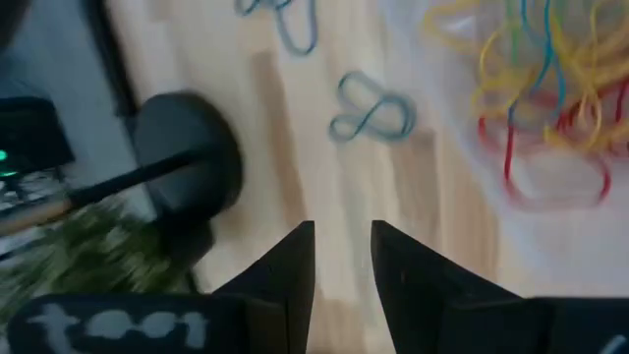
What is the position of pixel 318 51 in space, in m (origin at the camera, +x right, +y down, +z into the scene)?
(0.002, -0.105, 0.259)

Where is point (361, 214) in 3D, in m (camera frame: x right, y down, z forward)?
(0.041, 0.032, 0.296)

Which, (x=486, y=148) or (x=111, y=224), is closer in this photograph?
(x=486, y=148)

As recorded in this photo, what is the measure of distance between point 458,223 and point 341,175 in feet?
0.346

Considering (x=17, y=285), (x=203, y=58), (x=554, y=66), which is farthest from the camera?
(x=203, y=58)

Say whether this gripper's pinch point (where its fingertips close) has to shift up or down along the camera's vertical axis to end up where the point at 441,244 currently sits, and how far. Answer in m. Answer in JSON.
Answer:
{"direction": "down", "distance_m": 0.035}

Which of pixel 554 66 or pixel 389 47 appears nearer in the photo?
pixel 554 66

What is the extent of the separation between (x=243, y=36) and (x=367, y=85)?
12.5cm

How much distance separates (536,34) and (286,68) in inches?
7.15

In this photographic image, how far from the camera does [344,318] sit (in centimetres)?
35.3

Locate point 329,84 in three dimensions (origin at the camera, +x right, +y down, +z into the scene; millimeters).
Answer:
(11, -80, 264)

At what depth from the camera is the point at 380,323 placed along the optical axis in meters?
0.331

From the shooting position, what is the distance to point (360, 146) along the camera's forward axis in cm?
27.1

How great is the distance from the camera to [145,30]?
341 millimetres

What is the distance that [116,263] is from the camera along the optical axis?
27.3cm

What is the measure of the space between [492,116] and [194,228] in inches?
13.36

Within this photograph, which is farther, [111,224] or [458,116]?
[111,224]

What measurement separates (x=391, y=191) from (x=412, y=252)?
196 mm

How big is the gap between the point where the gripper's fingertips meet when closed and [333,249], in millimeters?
223

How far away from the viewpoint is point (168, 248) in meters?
0.354

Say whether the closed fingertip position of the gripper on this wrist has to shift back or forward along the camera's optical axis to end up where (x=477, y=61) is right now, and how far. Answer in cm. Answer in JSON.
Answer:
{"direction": "forward", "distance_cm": 10.0}

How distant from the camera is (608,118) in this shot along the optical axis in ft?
0.596

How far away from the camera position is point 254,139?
323mm

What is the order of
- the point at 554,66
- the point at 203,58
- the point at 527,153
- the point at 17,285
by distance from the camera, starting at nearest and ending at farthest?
the point at 554,66 → the point at 527,153 → the point at 17,285 → the point at 203,58

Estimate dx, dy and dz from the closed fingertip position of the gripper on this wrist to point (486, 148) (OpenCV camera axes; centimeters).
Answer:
(11.1, -4.1, 11.6)

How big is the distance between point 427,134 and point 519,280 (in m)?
0.136

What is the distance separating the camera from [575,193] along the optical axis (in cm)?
20.9
